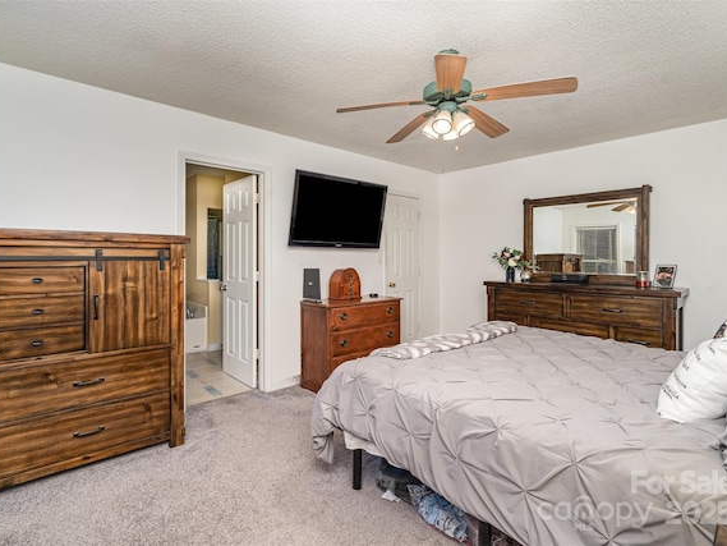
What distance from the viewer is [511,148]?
169 inches

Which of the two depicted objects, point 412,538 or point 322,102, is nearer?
point 412,538

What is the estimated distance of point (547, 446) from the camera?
1.31 meters

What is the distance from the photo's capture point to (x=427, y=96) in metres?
2.05

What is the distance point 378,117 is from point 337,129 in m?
0.50

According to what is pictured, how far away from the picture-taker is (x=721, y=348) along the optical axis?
1416 mm

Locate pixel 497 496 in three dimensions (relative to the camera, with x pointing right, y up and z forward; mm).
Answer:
(486, -813, 1409)

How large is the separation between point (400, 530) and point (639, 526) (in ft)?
3.52

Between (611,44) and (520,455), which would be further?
(611,44)

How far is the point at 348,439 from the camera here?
2042 millimetres

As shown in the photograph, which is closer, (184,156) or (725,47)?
(725,47)

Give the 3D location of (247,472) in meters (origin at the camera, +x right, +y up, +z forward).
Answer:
(-0.71, -1.22, 2.32)

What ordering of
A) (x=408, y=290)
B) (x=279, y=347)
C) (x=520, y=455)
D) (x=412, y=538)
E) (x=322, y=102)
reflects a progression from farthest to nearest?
(x=408, y=290) > (x=279, y=347) > (x=322, y=102) > (x=412, y=538) > (x=520, y=455)

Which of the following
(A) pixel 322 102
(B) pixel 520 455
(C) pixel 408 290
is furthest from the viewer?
(C) pixel 408 290

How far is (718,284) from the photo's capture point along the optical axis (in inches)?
138

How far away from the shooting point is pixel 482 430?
4.87 feet

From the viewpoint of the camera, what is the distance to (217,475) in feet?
7.51

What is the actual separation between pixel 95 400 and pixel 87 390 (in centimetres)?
8

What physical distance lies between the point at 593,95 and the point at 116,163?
356 cm

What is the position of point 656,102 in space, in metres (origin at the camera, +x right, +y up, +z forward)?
(2.26, 1.32, 3.03)

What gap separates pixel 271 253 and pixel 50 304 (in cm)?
186

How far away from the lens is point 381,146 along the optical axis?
4143mm

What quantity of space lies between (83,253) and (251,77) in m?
1.53
